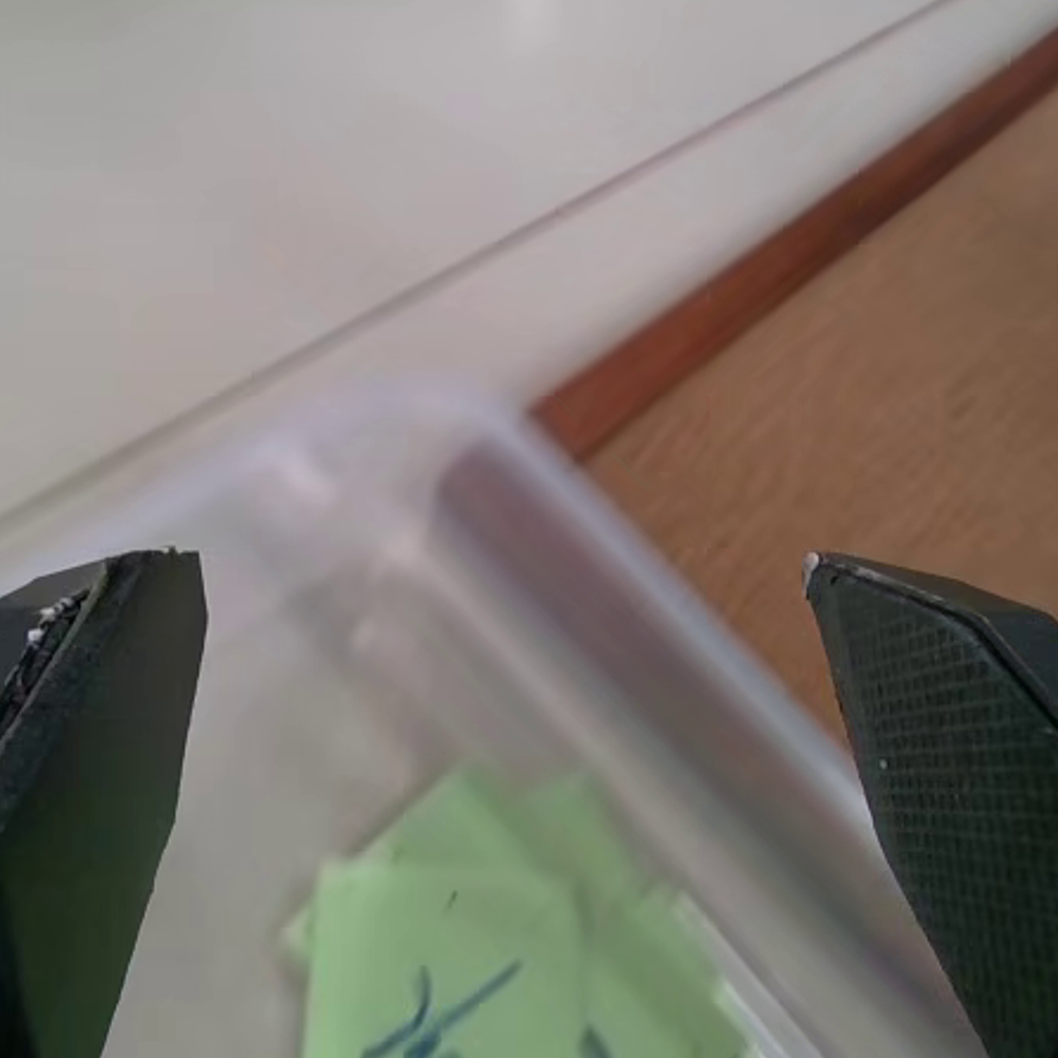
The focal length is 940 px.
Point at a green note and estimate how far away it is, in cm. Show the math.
Position in the image: (447, 971)
Endpoints: (311, 970), (582, 970)
Size in the image = 582 - 311 = 271 px
Physical size ≈ 5.1 cm
Depth = focal length * physical size / size in the image = 940 * 5.1 / 271 = 17.7 cm
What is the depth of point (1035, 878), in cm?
6.7
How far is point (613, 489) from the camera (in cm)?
22.4
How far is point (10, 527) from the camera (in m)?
0.206
